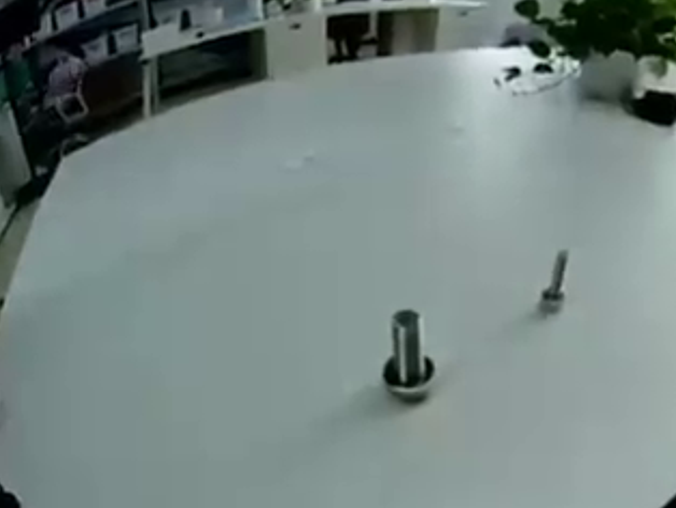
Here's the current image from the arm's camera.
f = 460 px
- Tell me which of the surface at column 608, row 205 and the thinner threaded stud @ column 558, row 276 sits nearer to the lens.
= thinner threaded stud @ column 558, row 276
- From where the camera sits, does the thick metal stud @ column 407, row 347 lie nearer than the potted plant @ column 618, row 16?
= Yes
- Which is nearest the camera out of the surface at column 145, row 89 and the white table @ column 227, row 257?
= white table @ column 227, row 257
